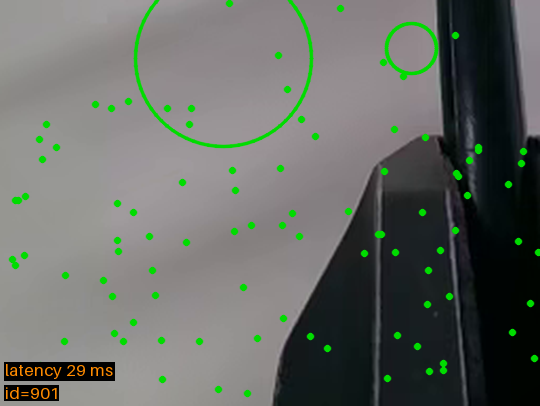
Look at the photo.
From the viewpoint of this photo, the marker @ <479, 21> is 9 cm away.
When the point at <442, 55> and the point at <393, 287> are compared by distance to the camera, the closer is the point at <393, 287>.
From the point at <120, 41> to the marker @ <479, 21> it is 11 cm.
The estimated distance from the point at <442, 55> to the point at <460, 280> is 4 cm.
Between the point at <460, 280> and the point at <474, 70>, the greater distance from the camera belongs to the point at <474, 70>.
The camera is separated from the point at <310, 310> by 7 cm.
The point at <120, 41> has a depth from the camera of 18 cm.
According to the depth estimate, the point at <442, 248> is 7 cm from the camera.
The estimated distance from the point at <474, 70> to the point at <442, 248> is 3 cm.
